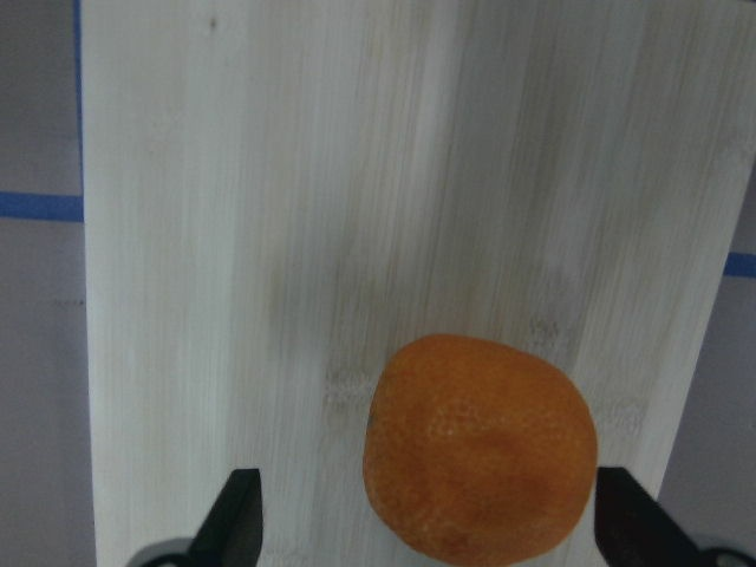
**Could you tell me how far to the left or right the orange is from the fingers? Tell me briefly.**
0.015 m to the right, roughly.

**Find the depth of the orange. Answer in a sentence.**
It's 0.155 m away.

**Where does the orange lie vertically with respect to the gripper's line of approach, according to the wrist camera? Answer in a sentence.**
Move 0.008 m up.

